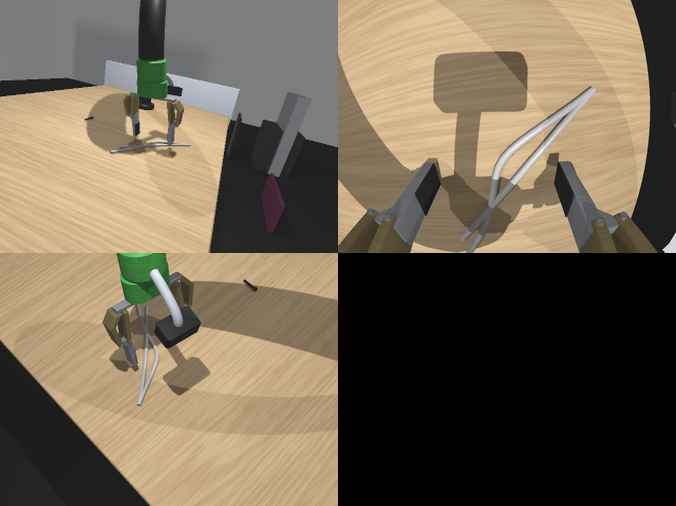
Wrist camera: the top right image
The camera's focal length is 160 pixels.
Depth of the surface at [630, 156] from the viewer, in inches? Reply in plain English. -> It's about 5.7 inches away.
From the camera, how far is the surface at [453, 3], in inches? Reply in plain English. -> It's about 4.1 inches away.
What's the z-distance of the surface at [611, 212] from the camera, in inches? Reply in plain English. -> Estimated at 6.2 inches.
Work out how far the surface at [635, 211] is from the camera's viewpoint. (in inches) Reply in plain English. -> The surface at [635, 211] sits about 54.8 inches away.
